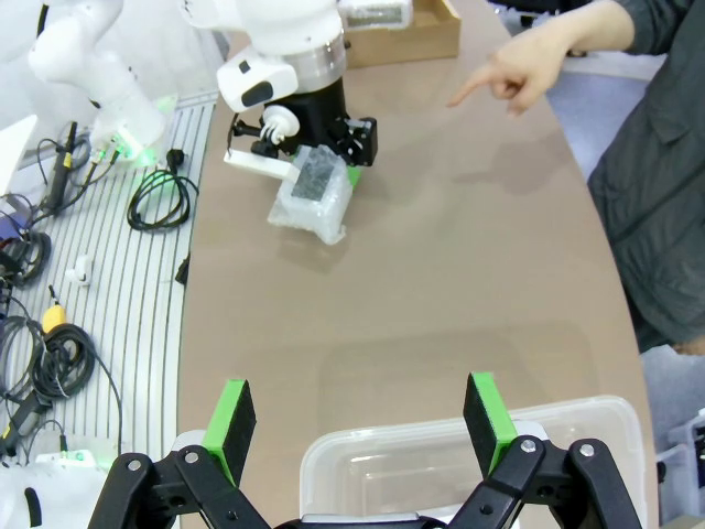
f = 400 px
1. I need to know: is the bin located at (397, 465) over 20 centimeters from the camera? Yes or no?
yes
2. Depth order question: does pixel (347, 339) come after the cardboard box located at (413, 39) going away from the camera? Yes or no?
no
